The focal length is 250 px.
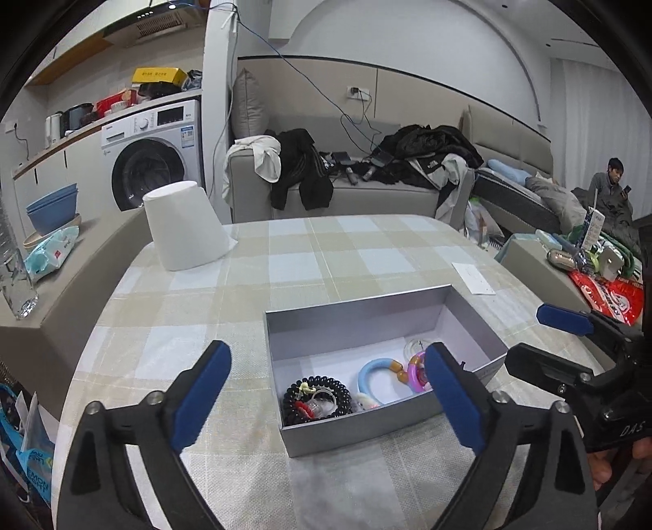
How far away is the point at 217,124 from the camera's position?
1.001 m

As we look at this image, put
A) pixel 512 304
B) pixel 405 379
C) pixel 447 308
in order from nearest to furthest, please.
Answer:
pixel 405 379, pixel 447 308, pixel 512 304

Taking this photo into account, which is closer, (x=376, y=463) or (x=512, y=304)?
(x=376, y=463)

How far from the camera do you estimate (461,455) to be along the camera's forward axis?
142 mm

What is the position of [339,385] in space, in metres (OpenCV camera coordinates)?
(0.011, 0.086, 0.190)

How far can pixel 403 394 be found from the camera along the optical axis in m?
0.198

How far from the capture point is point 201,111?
0.940 meters

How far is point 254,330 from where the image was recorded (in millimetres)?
257

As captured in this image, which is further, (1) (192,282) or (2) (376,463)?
(1) (192,282)

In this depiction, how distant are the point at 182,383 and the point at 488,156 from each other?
258.5cm

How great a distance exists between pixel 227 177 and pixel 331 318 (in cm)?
105.5

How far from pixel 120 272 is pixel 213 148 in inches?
38.58

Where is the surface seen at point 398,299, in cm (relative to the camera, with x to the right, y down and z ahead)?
(6.6, 1.9, 21.9)

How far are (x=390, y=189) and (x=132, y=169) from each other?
1.381 m

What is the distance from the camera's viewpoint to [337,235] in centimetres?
46.0

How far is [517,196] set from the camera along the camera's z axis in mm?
1399

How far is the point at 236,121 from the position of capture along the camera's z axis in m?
1.105
